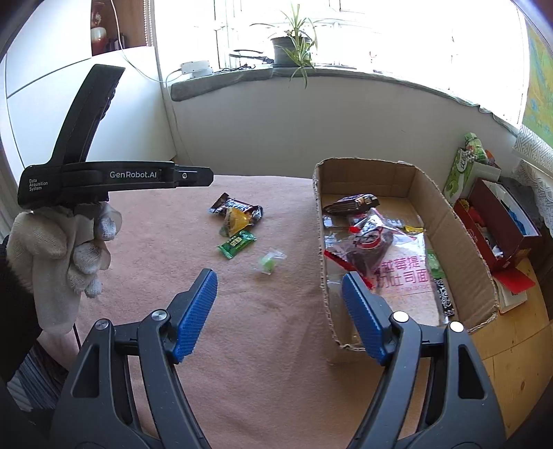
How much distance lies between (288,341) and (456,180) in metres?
0.841

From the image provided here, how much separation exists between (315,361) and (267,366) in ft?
0.137

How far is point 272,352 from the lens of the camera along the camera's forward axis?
0.160 metres

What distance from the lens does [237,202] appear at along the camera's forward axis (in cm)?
30.1

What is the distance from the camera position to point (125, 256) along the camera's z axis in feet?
0.831

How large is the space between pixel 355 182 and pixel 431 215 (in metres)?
0.128

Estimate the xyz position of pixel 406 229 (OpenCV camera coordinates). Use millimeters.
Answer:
(171, 15, 246)

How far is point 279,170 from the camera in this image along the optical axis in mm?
804

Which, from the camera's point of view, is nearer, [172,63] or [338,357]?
[338,357]

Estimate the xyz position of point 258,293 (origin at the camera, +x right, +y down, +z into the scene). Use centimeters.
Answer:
(-2.0, 7.8, 21.0)

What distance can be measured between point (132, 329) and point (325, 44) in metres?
1.493

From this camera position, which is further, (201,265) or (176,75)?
(176,75)

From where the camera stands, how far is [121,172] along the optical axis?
103 mm

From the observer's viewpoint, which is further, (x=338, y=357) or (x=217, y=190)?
(x=217, y=190)

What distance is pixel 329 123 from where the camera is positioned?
0.649 metres

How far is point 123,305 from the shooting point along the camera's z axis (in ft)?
0.633

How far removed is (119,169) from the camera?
10.2cm

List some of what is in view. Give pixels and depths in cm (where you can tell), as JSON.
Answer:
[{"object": "green carton", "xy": [463, 169]}, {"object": "dark bar", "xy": [353, 204], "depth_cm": 23.6}, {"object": "red box", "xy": [498, 221]}, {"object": "small clear-wrapped green candy", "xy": [270, 263]}, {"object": "cardboard box", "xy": [460, 242], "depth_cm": 17.4}]
